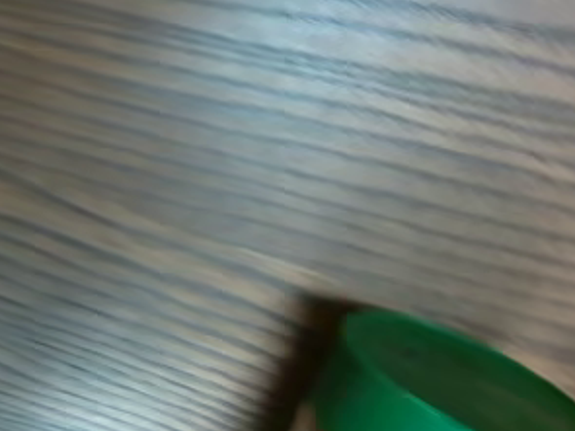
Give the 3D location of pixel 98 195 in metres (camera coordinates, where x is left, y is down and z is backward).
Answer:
(0.051, -0.005, -0.166)

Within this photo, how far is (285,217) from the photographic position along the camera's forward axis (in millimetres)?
180

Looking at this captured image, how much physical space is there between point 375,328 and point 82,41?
0.110 metres

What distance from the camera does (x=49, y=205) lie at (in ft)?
0.535

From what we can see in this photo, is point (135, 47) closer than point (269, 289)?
Yes

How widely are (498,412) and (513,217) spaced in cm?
5.7

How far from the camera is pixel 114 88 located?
159mm

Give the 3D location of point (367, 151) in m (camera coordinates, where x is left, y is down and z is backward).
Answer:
(-0.020, -0.017, -0.179)

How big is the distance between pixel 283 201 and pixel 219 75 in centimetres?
3.9

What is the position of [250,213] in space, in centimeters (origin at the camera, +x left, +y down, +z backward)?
(1.1, 0.0, -17.7)

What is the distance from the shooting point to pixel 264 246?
18.1cm

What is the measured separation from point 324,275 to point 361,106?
0.159ft

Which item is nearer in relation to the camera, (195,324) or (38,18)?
(38,18)

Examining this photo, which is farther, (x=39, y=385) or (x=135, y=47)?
(x=39, y=385)

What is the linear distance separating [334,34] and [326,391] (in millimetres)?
93

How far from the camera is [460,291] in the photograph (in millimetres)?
199

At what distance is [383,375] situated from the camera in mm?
163

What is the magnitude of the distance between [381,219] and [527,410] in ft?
0.205

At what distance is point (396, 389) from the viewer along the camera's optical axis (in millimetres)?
160

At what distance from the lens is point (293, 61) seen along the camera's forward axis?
0.168 m

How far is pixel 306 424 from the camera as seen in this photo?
0.178 metres
